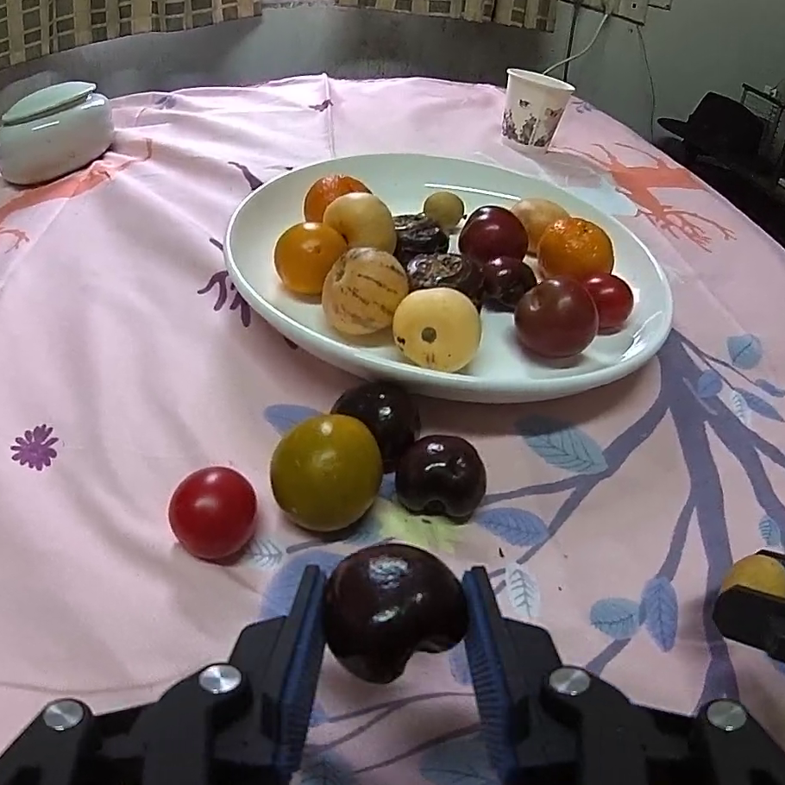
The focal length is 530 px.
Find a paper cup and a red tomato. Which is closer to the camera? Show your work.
Paper cup: at (533, 109), depth ≈ 44.3 cm
Red tomato: at (212, 510), depth ≈ 16.7 cm
Compare the depths: 16.7 < 44.3
Closer: red tomato
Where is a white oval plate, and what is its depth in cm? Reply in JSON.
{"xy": [649, 327], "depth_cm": 25.3}
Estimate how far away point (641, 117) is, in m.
1.11
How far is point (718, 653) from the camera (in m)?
0.16
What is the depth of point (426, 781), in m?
0.14
